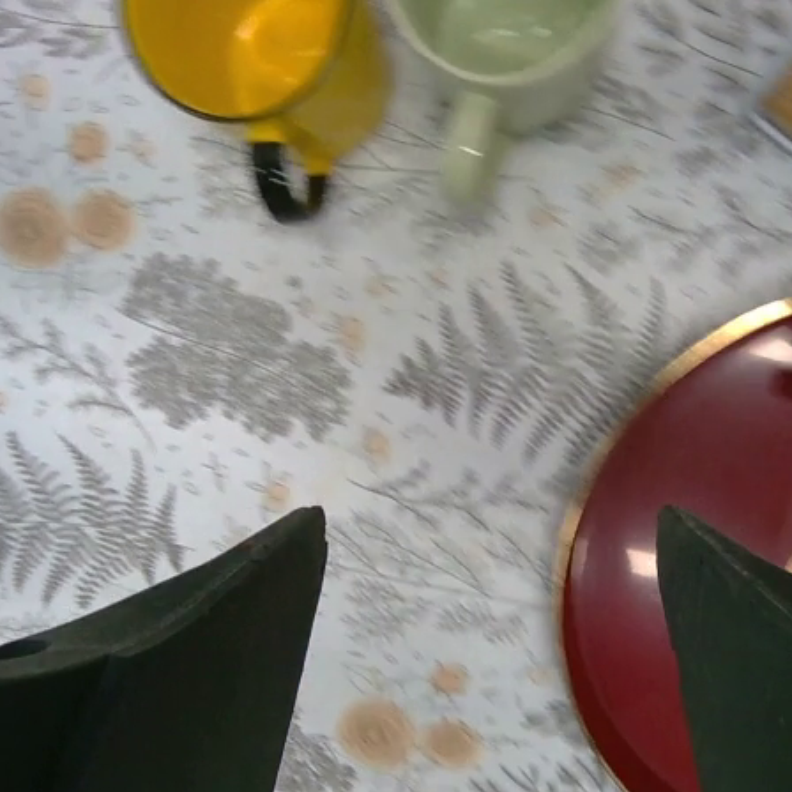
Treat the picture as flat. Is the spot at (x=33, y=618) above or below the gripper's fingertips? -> below
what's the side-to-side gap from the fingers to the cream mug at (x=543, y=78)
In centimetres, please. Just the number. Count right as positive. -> +1.8
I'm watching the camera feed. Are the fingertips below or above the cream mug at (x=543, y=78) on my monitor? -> below
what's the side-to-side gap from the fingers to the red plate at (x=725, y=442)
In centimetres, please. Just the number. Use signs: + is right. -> +11.3
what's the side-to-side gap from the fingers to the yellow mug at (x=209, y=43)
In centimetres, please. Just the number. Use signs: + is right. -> -12.3
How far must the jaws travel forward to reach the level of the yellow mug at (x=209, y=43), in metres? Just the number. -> 0.237
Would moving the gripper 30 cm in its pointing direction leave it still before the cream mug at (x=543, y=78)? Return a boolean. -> false
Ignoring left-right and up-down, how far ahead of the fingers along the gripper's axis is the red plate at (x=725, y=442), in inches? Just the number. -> 5.3
